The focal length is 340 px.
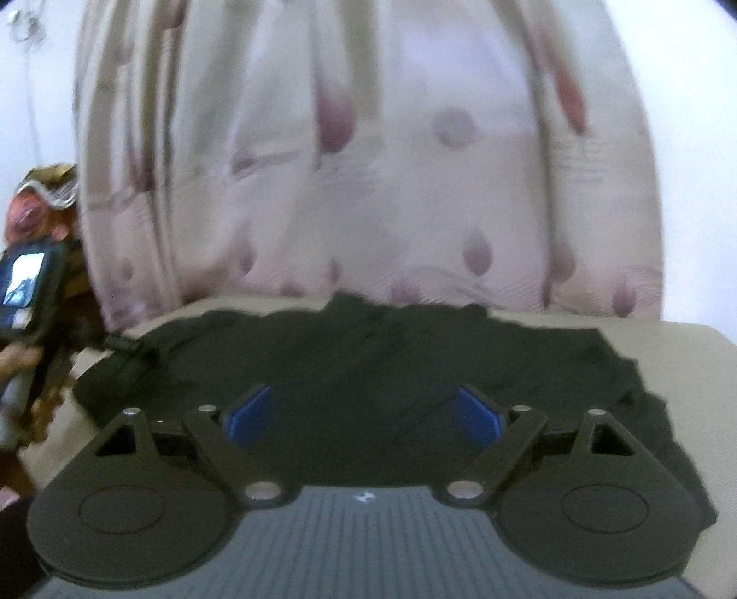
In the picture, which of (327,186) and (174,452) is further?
(327,186)

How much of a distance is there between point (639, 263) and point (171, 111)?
3.382 ft

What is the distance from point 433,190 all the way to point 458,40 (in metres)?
0.294

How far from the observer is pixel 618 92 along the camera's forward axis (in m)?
0.363

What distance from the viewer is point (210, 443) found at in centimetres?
6.8

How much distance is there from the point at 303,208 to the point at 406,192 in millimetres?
220

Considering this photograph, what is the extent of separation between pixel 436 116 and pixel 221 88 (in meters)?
0.485

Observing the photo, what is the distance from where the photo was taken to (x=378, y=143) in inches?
21.18

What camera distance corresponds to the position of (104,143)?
77.4cm

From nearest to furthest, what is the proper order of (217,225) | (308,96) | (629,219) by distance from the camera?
1. (629,219)
2. (308,96)
3. (217,225)

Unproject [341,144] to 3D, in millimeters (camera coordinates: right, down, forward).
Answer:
(-40, -289, 541)

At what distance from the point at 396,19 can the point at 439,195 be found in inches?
13.95

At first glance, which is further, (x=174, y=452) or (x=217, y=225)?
(x=217, y=225)

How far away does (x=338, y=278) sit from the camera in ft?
2.209

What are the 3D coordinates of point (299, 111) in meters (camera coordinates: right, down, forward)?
(-0.128, -0.395, 0.583)

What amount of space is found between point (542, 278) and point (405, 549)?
59.7 cm

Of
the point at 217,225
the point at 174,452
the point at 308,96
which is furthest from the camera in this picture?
the point at 217,225

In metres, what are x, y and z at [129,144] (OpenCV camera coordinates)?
(-0.639, -0.453, 0.681)

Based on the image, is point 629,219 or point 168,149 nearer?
point 629,219

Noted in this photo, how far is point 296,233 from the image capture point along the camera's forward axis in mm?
690

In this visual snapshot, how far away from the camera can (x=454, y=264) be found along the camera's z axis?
0.597 m

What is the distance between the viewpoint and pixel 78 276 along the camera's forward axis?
798mm

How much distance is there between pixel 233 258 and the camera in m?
0.773
